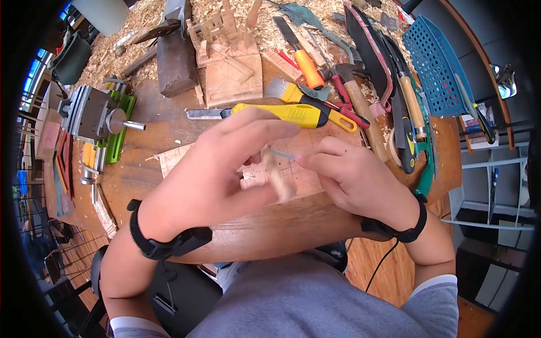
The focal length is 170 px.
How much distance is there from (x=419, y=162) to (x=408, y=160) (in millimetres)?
82

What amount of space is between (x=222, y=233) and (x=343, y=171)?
20.0 centimetres

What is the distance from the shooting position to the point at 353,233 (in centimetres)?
27.0

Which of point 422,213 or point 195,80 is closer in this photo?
point 422,213

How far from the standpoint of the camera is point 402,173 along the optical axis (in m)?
0.281

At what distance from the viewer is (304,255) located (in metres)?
0.382

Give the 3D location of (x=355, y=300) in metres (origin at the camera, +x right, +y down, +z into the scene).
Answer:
(0.122, 0.204, 0.190)

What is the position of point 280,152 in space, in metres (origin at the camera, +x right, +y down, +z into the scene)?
(0.005, -0.024, 0.248)

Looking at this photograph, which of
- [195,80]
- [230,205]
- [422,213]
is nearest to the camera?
[230,205]

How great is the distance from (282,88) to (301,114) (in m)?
0.057

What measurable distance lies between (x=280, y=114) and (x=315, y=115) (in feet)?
0.163

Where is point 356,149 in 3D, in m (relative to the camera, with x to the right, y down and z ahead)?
(0.086, -0.021, 0.172)

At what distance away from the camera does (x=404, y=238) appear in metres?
0.174

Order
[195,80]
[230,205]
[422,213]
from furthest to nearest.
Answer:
[195,80] → [422,213] → [230,205]

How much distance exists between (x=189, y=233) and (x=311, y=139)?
8.20 inches

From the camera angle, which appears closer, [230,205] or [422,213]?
[230,205]

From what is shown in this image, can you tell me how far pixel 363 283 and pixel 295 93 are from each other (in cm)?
144.9

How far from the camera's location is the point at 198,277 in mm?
528

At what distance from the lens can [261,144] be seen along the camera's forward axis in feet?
0.430

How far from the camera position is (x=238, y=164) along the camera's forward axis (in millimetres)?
129

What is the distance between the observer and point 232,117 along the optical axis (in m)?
0.137

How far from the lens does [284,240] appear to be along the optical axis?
0.261 metres
